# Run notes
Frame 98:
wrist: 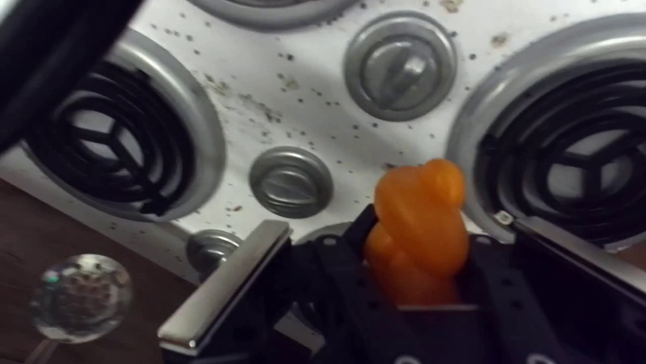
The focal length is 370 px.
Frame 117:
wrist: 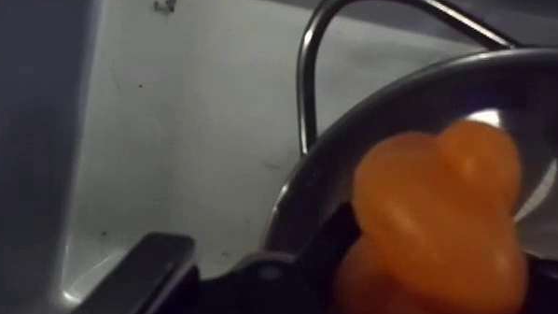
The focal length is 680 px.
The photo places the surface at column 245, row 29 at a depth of 23.8 cm.
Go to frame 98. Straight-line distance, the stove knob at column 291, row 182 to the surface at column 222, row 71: 7.5 cm.
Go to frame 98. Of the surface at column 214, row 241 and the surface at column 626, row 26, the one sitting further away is the surface at column 214, row 241.
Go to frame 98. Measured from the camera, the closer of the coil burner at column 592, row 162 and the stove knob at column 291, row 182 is the coil burner.
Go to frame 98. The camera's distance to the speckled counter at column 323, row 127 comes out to 21.0 cm.
